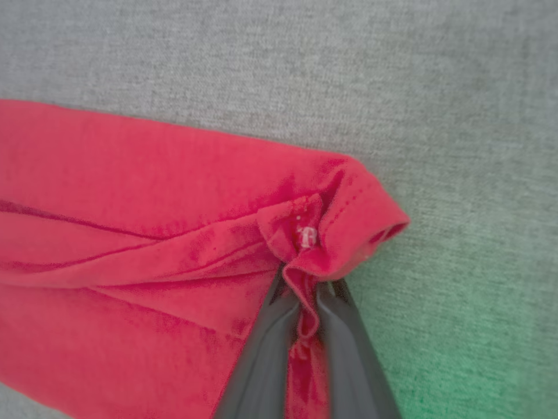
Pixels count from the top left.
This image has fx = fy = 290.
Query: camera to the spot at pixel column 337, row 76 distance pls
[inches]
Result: approx. 4 in
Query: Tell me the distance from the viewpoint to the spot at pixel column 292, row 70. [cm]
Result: approx. 10 cm
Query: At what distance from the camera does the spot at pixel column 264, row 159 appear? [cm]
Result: approx. 9 cm
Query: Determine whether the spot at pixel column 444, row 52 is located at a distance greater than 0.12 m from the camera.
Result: nope
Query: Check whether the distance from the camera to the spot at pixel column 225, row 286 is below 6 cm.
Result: nope
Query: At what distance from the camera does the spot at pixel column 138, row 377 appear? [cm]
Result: approx. 11 cm
